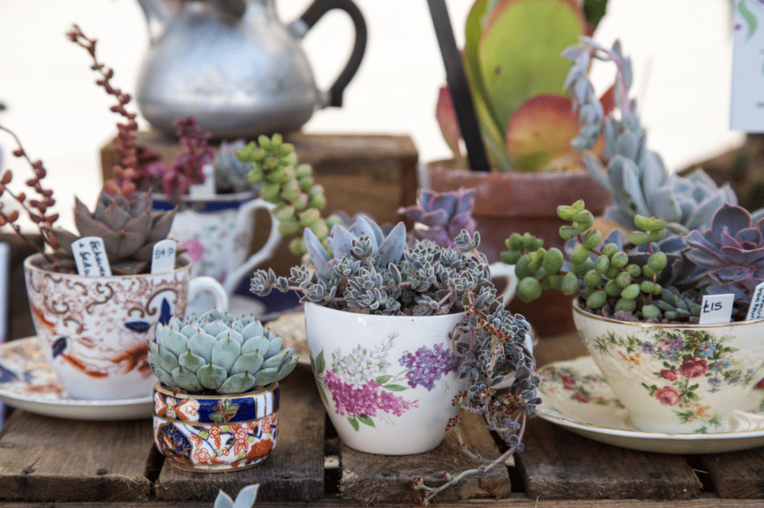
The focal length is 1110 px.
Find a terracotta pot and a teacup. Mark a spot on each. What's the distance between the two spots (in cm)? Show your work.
Terracotta pot: pixel (521, 216), depth ≈ 67.6 cm
Teacup: pixel (107, 324), depth ≈ 54.1 cm
Gap in the image plane ≈ 22.6 cm
Depth gap = 67.6 − 54.1 = 13.5 cm
Straight-line distance = √(gap in the image plane² + depth gap²) = √(22.6² + 13.5²) = 26.3 cm
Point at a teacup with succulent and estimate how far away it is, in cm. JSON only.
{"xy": [409, 340], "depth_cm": 49.6}
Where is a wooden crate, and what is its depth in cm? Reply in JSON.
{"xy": [335, 168], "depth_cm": 82.6}
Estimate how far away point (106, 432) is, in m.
0.54
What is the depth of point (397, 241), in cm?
51.7
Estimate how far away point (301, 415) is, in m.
0.57
